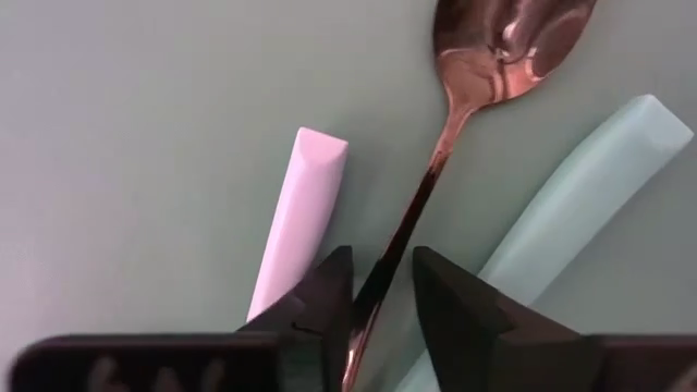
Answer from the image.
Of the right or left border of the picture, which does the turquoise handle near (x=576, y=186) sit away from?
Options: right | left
left
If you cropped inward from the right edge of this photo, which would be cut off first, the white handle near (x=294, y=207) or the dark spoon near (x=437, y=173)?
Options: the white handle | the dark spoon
the dark spoon
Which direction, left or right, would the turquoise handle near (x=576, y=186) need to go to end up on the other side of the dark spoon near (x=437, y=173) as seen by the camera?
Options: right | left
left
